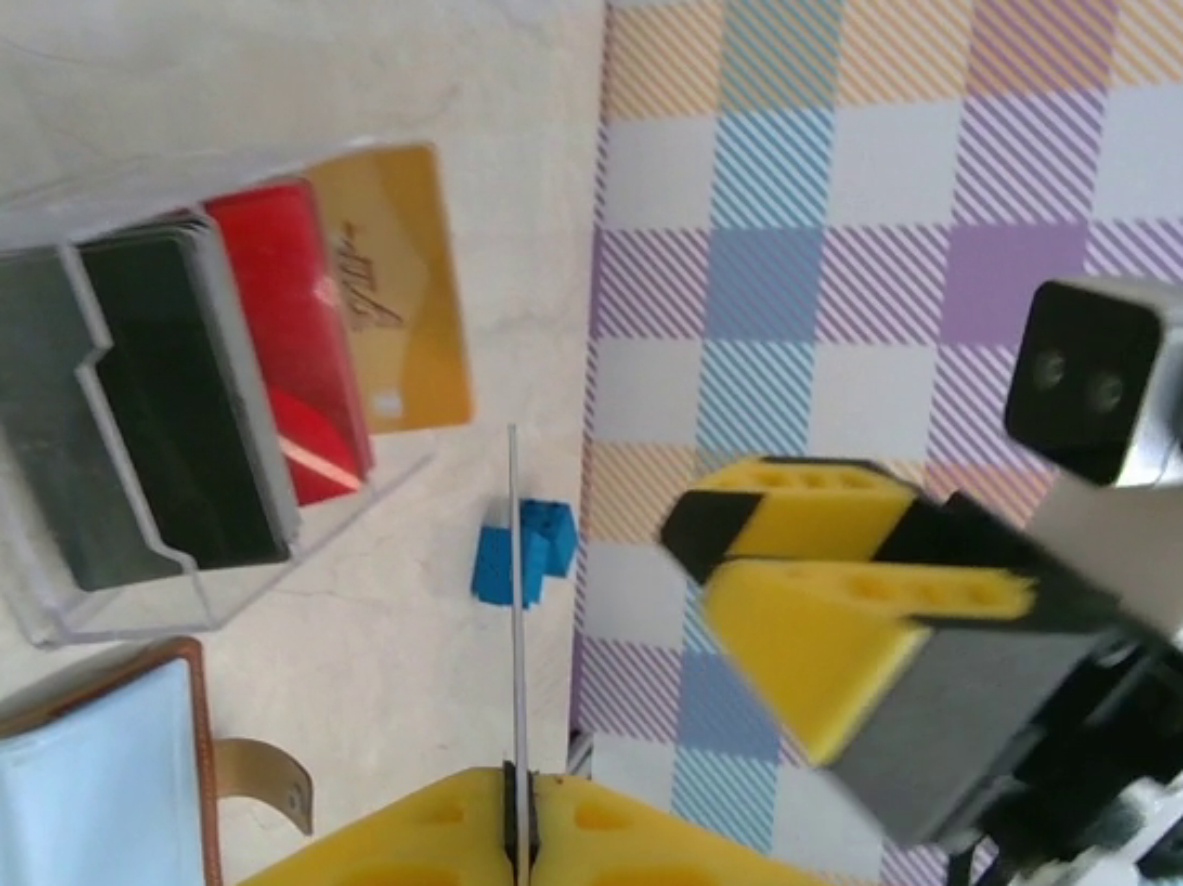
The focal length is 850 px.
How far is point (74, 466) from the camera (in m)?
0.214
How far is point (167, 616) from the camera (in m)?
0.266
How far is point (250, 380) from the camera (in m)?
0.207
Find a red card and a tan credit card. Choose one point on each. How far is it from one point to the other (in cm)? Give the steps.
Red card: at (274, 237), depth ≈ 21.1 cm
Tan credit card: at (380, 196), depth ≈ 23.6 cm
Offset in the image plane ≈ 2.9 cm
Depth offset = 23.6 - 21.1 = 2.5 cm
Distance = √(offset in the image plane² + depth offset²) = √(2.9² + 2.5²) = 3.8 cm
